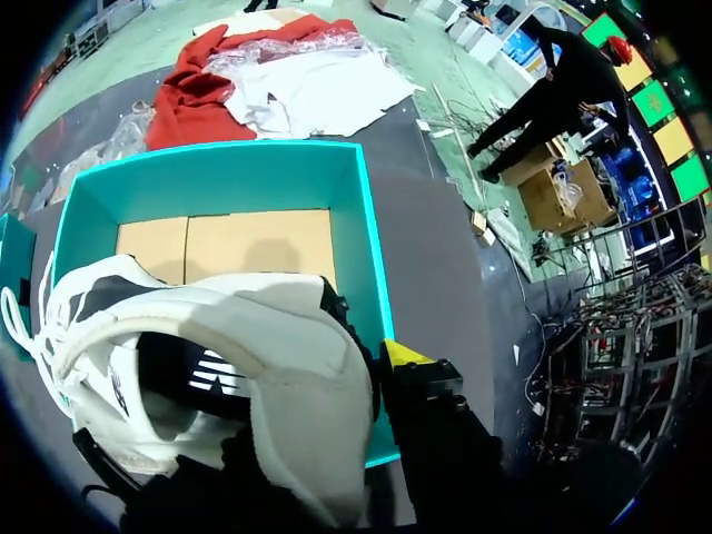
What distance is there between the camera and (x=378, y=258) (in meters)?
0.19

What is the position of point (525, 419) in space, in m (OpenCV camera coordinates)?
(1.391, 1.387, 1.259)

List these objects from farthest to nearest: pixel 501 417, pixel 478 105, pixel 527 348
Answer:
pixel 478 105 > pixel 527 348 > pixel 501 417

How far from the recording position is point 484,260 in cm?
145.2

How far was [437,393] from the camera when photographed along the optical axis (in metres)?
0.07

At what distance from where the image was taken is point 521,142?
4.200 ft

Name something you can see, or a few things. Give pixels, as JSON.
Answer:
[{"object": "white shoe", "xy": [246, 335]}]

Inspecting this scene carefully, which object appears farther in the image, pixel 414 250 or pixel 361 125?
pixel 361 125

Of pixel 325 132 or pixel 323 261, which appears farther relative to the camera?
pixel 325 132

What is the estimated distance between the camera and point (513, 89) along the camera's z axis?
3.08m

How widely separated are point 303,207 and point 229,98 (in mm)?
1459

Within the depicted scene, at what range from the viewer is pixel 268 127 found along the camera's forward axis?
3.878 feet

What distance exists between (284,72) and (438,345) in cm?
185.3

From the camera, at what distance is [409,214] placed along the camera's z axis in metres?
0.39

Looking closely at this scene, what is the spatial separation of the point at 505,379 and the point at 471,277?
4.869ft

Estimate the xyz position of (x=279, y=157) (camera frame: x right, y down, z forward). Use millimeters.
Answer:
(-81, -98, 211)

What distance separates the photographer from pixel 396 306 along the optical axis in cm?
33.7

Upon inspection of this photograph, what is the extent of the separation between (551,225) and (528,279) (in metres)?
0.56
